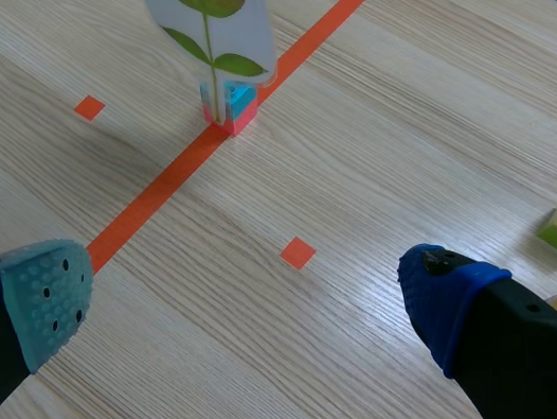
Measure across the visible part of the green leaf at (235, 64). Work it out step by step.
Real span ~ 3.2 cm
Endpoints: (216, 57), (261, 73)
Span in the image = sqrt((261 - 216)**2 + (73 - 57)**2) = 48 px
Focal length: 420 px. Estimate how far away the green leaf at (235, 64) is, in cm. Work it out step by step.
Depth = focal length * real span / span in the image = 420 * 3.2 / 48 = 28.0 cm
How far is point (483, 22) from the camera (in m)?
0.435
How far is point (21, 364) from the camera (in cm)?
9.1
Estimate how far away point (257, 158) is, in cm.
34.9
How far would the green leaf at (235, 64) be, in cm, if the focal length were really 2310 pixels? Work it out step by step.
Depth = focal length * real span / span in the image = 2310 * 3.2 / 48 = 154.0 cm
